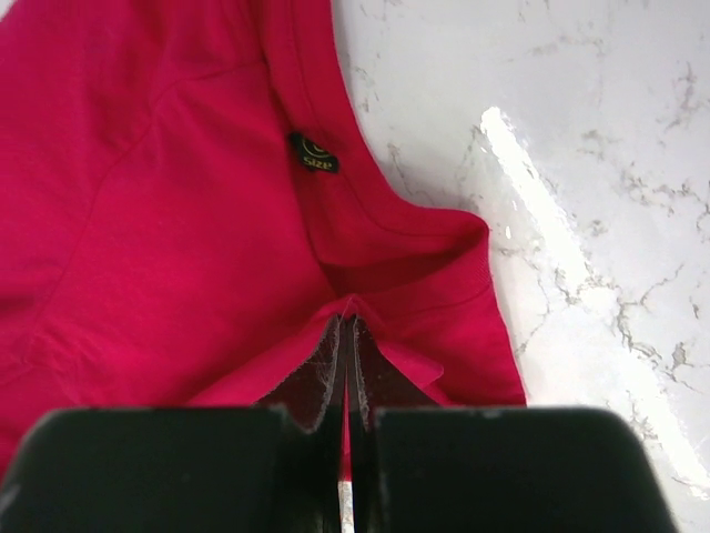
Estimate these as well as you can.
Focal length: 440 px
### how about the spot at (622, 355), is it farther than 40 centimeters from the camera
no

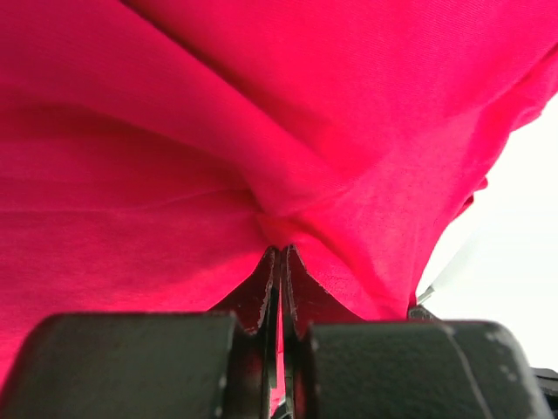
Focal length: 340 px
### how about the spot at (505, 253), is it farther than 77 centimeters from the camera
no

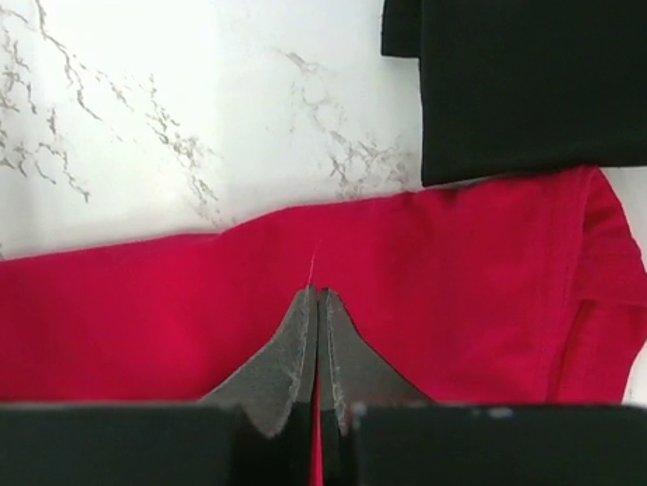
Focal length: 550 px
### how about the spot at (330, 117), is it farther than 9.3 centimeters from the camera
yes

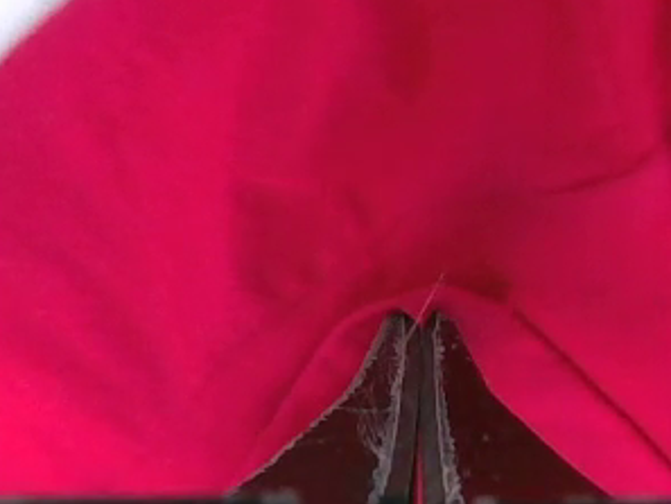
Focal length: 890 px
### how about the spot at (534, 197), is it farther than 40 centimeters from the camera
no

